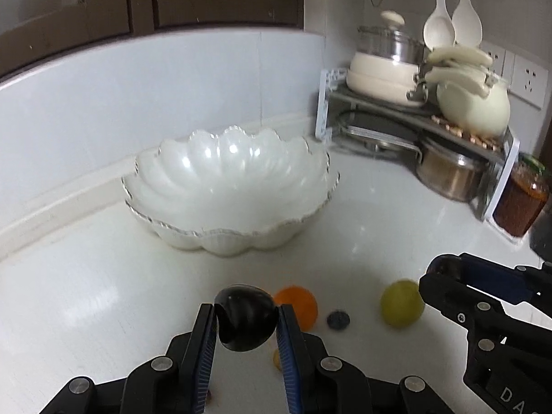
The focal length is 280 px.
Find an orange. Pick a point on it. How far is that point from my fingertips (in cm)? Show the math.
Where the fingertips would meet: at (245, 313), depth: about 13.1 cm
Orange: at (303, 302), depth: about 24.2 cm
Forward = object depth - fingertip depth = 24.2 - 13.1 = 11.1 cm
Right of the fingertips: about 5.1 cm
Down from the fingertips: about 2.0 cm
Total distance = sqrt(forward^2 + right^2 + down^2) = sqrt(11.1^2 + 5.1^2 + 2.0^2) = 12.4 cm
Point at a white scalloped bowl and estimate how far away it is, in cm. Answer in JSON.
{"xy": [227, 193], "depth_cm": 42.2}
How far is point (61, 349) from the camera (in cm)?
23.2
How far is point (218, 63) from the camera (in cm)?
40.9
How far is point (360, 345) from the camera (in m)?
0.24
